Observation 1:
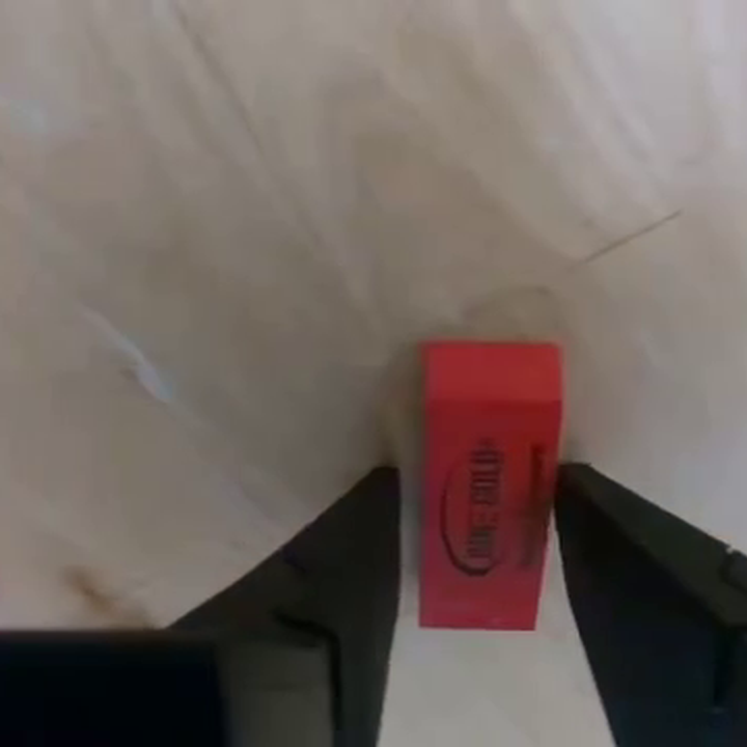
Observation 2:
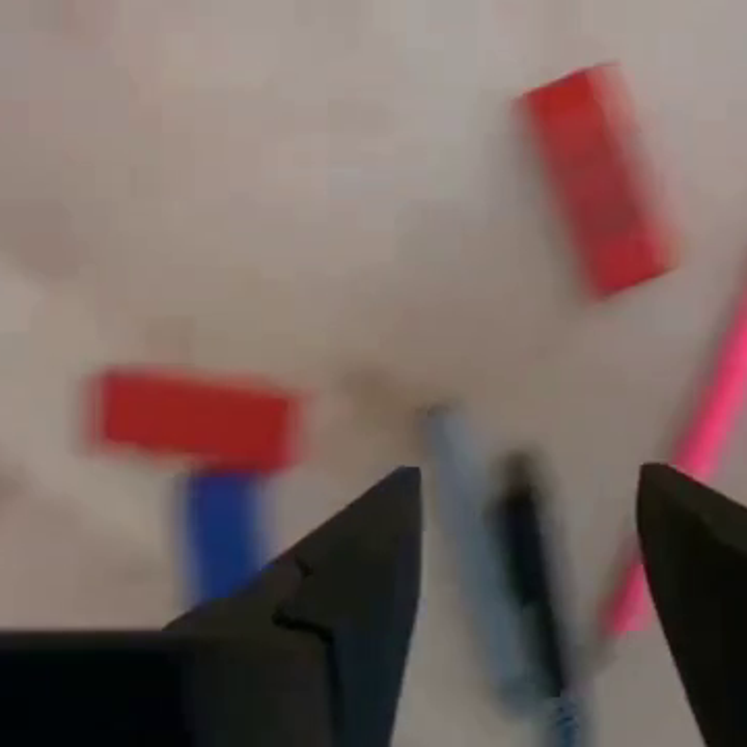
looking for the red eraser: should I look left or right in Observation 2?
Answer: right
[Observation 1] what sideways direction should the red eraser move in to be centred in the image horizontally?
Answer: left
